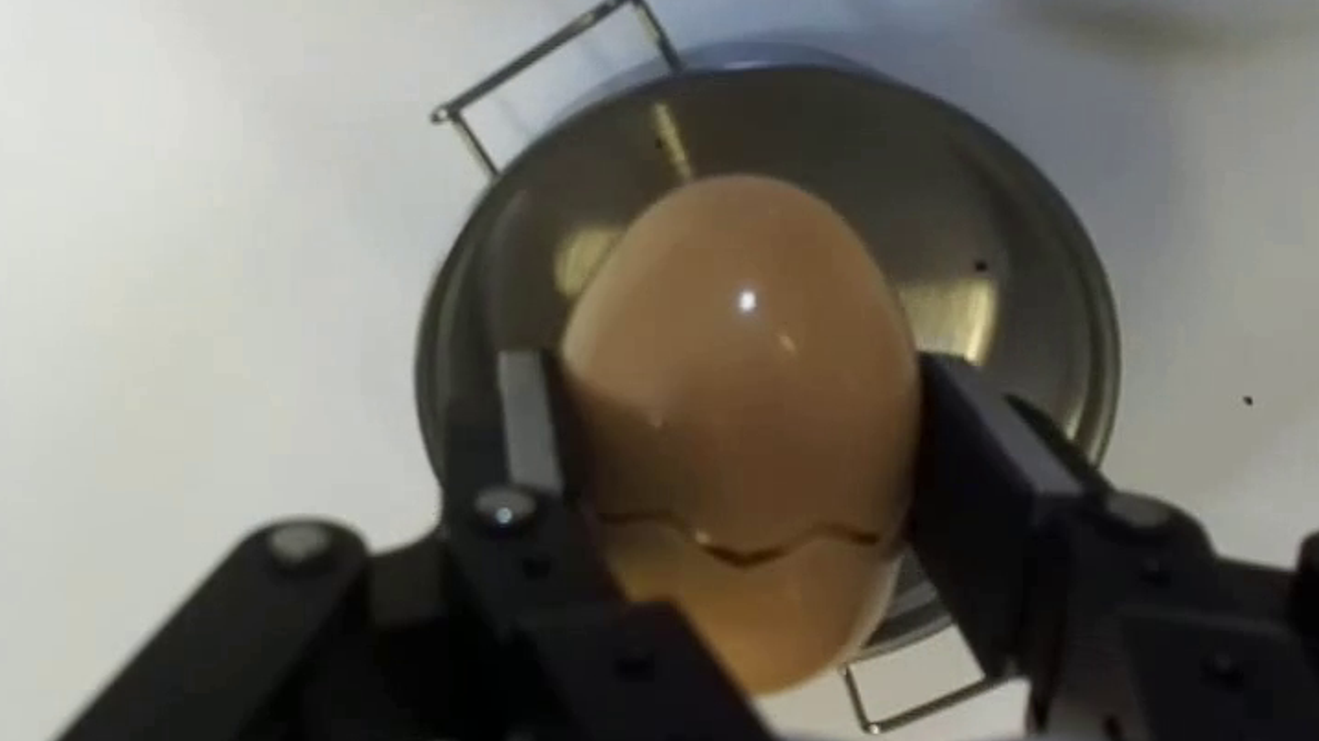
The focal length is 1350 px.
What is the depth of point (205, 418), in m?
0.27
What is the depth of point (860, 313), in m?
0.16
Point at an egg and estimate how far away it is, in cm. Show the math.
Pixel: (745, 350)
Edge pixels: (706, 179), (797, 686)
Size in the image = sqrt((797 - 706)^2 + (686 - 179)^2) = 515 px
Actual size: about 6.1 cm
Depth = focal length * actual size / size in the image = 1350 * 6.1 / 515 = 16.0 cm
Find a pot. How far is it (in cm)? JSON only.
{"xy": [1005, 265], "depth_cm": 19.4}
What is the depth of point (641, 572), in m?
0.16
